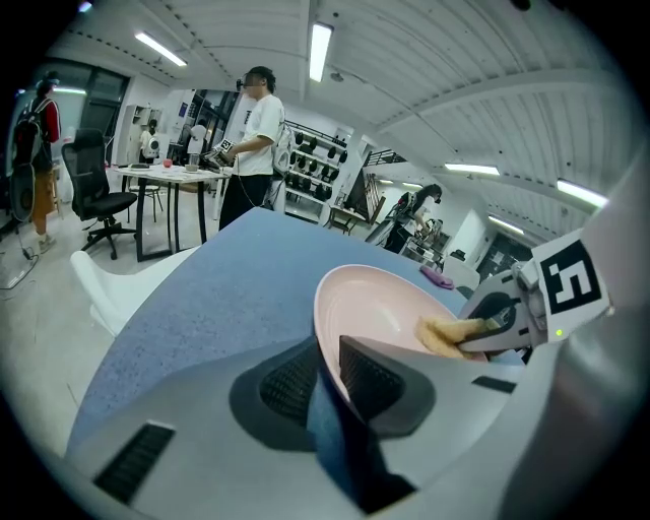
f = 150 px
1. depth from camera for the spot at [455, 194]
Report lengths in cm.
about 343.0 cm
2. What's the camera's distance to the sponge at [447, 332] in cm?
about 14.8 cm
3. Guess how far the spot at [235, 246] is from the lens. Report lengths in cm.
about 21.0 cm
4. Need to know the nearer one: the spot at [388, 154] or the spot at [353, 251].
the spot at [353, 251]
5. Estimate, in the real 3D scene, the distance from the sponge at [447, 332] to the spot at [353, 251]. Report lengths in cm.
about 29.2 cm
6. Tell me if the spot at [281, 157] is farther away than the spot at [239, 253].
yes
7. What's the range from the camera to the spot at [348, 202] in cm?
about 514.0 cm
8. Can you measure the spot at [455, 194] to the spot at [388, 154] in cm?
about 251.0 cm
